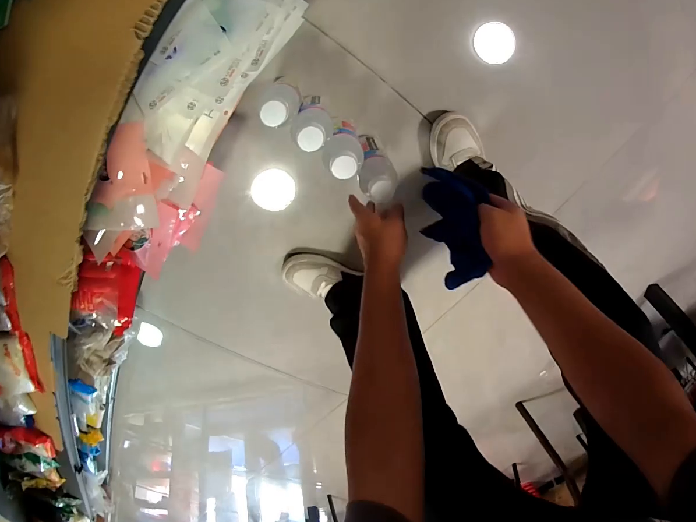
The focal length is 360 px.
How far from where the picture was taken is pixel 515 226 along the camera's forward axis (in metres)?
0.364

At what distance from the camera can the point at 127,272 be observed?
22.09 inches

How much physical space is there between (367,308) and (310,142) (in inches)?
9.33

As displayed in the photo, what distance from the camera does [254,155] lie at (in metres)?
0.694

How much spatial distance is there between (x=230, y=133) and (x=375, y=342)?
0.494 m

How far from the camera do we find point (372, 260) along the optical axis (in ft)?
1.542

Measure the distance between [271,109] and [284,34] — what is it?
0.120 m

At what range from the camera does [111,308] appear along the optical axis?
1.883ft

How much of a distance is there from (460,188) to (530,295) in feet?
0.565

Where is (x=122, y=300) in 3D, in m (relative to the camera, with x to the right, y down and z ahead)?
(-0.416, 0.062, 0.553)

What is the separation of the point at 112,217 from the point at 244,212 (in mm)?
329

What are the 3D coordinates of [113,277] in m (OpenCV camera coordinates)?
(-0.427, 0.021, 0.541)

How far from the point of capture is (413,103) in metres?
0.634

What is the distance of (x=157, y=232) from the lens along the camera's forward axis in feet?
1.862

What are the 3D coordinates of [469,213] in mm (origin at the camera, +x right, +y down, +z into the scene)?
(152, -62, 429)

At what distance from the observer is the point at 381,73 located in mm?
602

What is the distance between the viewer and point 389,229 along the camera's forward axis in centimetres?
48.1
